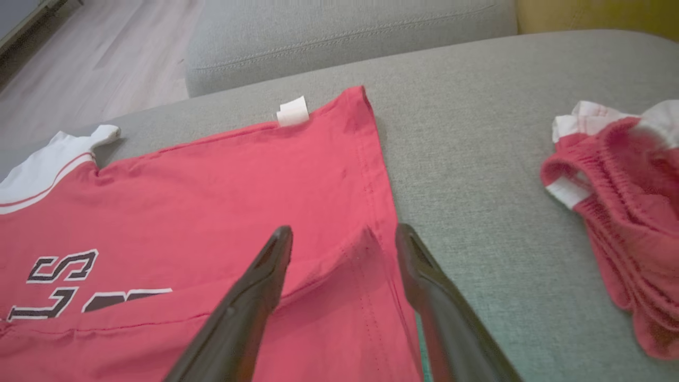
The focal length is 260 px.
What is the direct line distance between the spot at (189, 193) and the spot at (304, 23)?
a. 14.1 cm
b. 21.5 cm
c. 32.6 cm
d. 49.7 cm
c.
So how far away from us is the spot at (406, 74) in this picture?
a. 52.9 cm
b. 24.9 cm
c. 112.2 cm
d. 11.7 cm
b.
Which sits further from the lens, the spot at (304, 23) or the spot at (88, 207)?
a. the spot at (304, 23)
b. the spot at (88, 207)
a.
